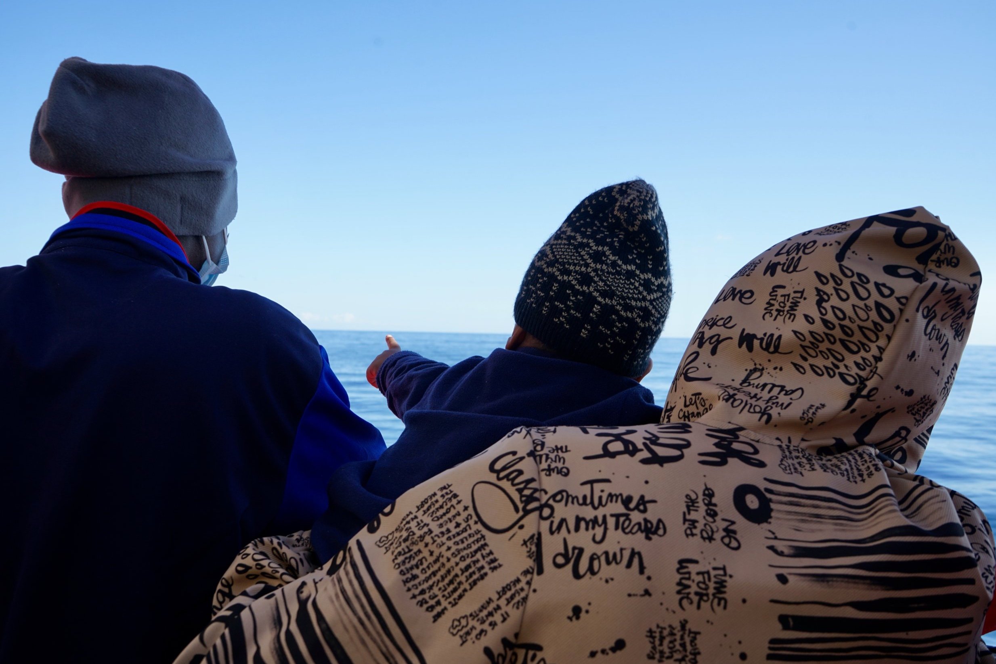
Can I get the width of the hood of jacket @ 836,338? Answer in inches. A rough figure will do. Write numbers in words. Ten inches
Compare the depth of the hood of jacket @ 836,338 and the blue collar @ 131,232; which is closer to the camera? The hood of jacket
